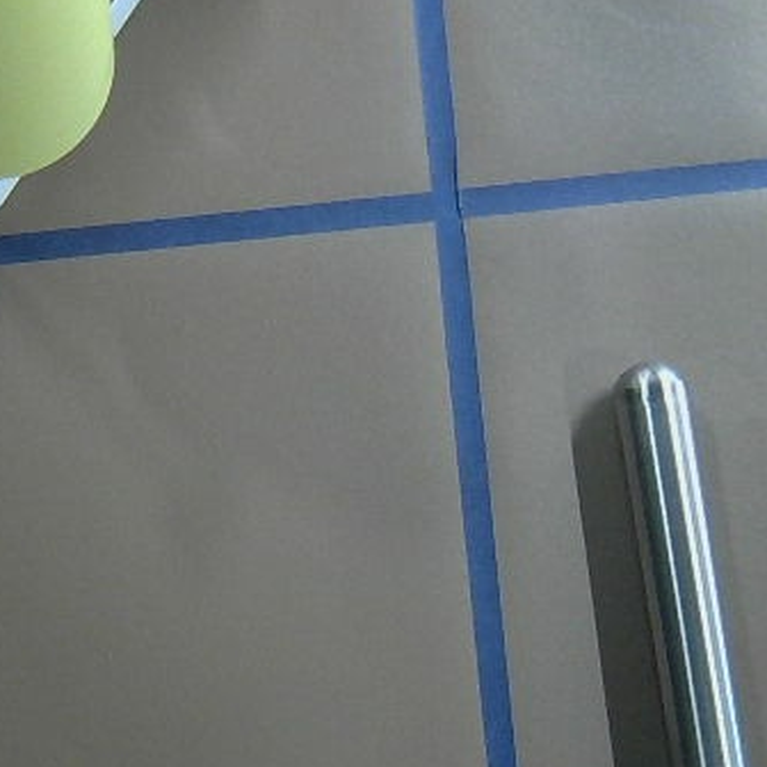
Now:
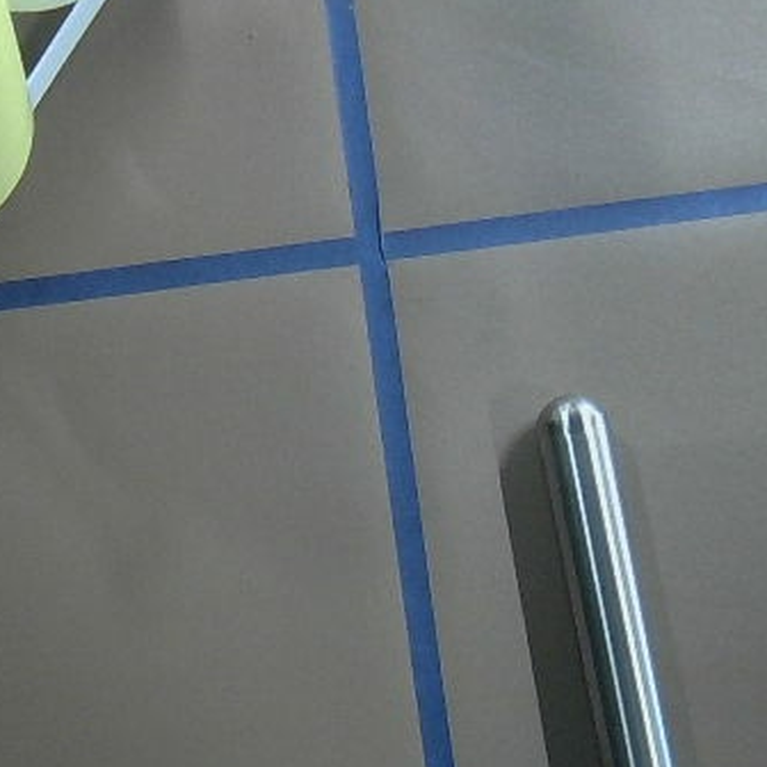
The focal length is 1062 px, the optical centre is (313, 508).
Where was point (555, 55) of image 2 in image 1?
[645, 10]
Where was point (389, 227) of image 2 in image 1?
[466, 183]
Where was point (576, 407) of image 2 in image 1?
[656, 374]
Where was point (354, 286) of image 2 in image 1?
[429, 243]
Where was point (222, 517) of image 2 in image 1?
[285, 477]
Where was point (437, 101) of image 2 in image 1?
[520, 54]
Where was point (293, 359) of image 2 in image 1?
[363, 317]
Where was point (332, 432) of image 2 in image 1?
[400, 394]
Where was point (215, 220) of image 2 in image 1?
[288, 171]
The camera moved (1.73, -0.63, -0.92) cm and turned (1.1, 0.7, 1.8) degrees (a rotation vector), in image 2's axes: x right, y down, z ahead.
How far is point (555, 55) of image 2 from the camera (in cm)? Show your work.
Same point in image 1: (645, 10)
Lens distortion: small
Corrected for the turn = (645, 10) rotated by (-1.1, -0.7, -1.8) degrees = (613, 27)
Parallax in x = 613 − 555 = 58 px
Pixels from centre = 613 − 313 = 300 px
Depth = (focal length × move right − pixels from centre × move ahead) ÷ parallax = (1062 × 1.73 − 300 × (-0.92)) ÷ 58 = (1837.26 − (-276)) ÷ 58 = 2113.26 ÷ 58 = 36.4 cm
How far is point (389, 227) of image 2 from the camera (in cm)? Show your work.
Same point in image 1: (466, 183)
Lens distortion: small
Corrected for the turn = (466, 183) rotated by (-1.1, -0.7, -1.8) degrees = (442, 201)
Parallax in x = 442 − 389 = 53 px
Pixels from centre = 442 − 313 = 129 px
Depth = (focal length × move right − pixels from centre × move ahead) ÷ parallax = (1062 × 1.73 − 129 × (-0.92)) ÷ 53 = (1837.26 − (-118.68)) ÷ 53 = 1955.94 ÷ 53 = 36.9 cm
